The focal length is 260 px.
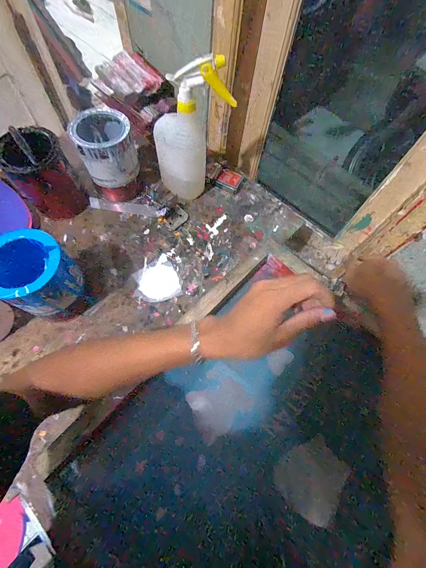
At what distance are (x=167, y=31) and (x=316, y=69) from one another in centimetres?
36.3

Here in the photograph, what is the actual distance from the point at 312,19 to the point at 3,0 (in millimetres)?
1180

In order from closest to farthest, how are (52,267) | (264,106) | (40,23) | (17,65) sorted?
(52,267), (264,106), (17,65), (40,23)

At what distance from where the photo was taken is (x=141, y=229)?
1.851 feet

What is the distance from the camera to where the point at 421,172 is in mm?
446

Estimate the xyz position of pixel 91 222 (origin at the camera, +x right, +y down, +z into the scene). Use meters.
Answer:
(-0.266, -0.135, 0.568)

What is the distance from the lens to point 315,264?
0.741 m

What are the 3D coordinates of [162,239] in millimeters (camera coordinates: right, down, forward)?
(-108, -97, 557)

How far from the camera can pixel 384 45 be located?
22.53 inches

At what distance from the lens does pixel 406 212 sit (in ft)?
1.468

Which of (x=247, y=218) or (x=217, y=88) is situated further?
(x=247, y=218)

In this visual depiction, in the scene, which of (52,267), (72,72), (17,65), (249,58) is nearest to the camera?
(52,267)

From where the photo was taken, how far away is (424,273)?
1.606 feet

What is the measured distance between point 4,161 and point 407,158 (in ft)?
2.363

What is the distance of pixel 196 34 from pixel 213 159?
0.750 feet

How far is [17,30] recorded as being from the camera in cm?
102.5

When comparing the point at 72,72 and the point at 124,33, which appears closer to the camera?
the point at 124,33

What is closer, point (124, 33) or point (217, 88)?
point (217, 88)

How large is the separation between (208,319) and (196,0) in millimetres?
582

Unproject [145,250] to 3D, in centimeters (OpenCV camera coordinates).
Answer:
(-14.2, -7.0, 54.4)

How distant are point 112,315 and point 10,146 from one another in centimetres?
35.6

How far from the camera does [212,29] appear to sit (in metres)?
0.465

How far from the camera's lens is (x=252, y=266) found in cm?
49.9
